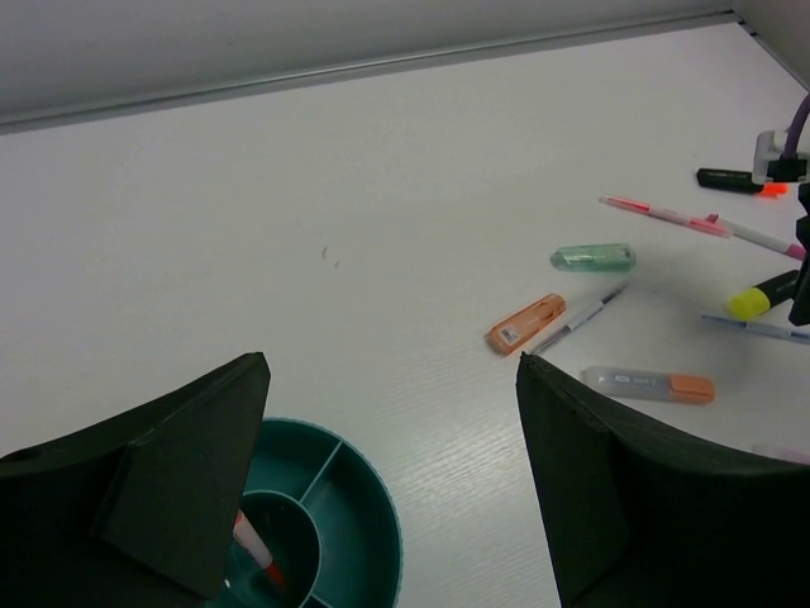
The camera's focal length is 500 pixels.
| gripper tip distance to the teal bowl @ column 338, row 550 | 0.21 meters |
| L/R of the highlighter @ column 513, row 332 w.r.t. gripper | Right |
| the highlighter @ column 513, row 332 along-axis distance ahead of gripper | 0.18 meters |
